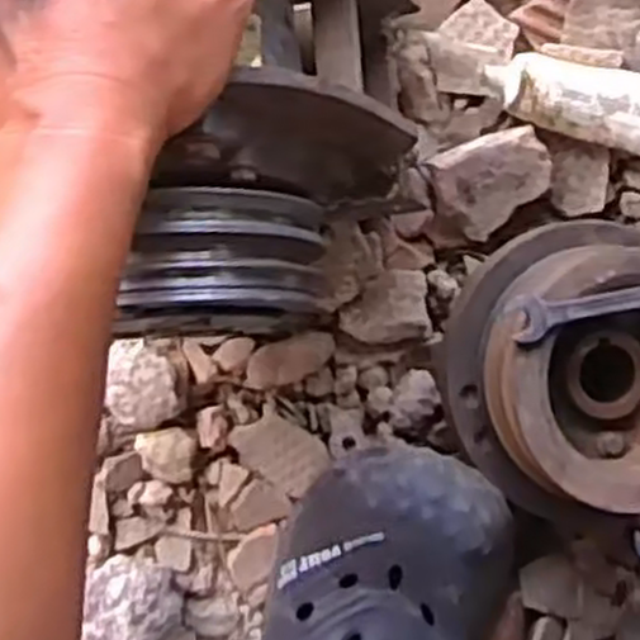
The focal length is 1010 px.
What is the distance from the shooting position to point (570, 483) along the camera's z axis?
1.566 feet

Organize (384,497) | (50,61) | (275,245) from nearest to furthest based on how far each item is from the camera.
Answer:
1. (50,61)
2. (275,245)
3. (384,497)

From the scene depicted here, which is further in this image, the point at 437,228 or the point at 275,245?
the point at 437,228

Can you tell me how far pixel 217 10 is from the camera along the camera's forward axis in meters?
0.344

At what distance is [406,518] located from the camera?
50.6 cm

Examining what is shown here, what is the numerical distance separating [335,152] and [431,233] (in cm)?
12.7

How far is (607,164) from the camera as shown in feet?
1.783

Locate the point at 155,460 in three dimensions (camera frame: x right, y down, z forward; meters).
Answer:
(-0.088, 0.076, 0.581)

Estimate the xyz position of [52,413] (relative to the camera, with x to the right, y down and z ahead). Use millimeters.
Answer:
(-74, 25, 299)

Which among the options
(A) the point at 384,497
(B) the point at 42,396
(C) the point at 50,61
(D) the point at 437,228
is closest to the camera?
(B) the point at 42,396

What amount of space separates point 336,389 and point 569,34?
9.39 inches

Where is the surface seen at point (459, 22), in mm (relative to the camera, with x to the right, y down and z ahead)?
(76, -164, 539)

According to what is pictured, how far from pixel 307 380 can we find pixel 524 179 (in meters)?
0.166

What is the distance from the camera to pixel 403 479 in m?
0.508

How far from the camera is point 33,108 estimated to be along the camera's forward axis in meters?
0.331

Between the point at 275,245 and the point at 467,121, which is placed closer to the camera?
the point at 275,245

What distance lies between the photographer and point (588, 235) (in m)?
0.522

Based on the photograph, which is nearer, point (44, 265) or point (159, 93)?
point (44, 265)

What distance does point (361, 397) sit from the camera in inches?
22.76

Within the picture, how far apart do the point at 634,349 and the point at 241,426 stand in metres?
0.220

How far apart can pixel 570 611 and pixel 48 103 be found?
40.8cm

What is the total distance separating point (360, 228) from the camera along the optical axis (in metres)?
0.559
